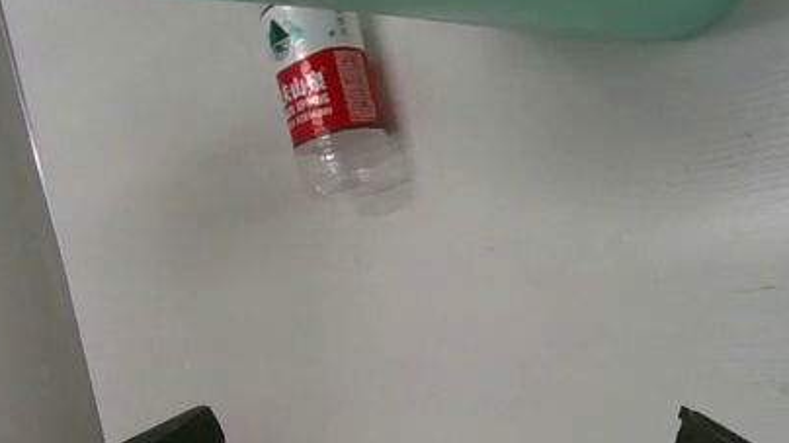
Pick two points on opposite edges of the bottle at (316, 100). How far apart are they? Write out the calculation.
Physical span ≈ 6.0 cm
Edges: (286, 111), (373, 82)
Apparent span = √((373 − 286)² + (111 − 82)²) = 92 px
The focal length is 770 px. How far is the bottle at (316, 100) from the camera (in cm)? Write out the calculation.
Depth = focal length × physical span ÷ apparent span = 770 × 6.0 ÷ 92 = 50.2 cm
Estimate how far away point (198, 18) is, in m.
0.628
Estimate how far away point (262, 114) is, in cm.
60.7
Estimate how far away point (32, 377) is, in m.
0.892
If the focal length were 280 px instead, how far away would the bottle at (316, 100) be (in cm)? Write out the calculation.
Depth = focal length × physical span ÷ apparent span = 280 × 6.0 ÷ 92 = 18.3 cm
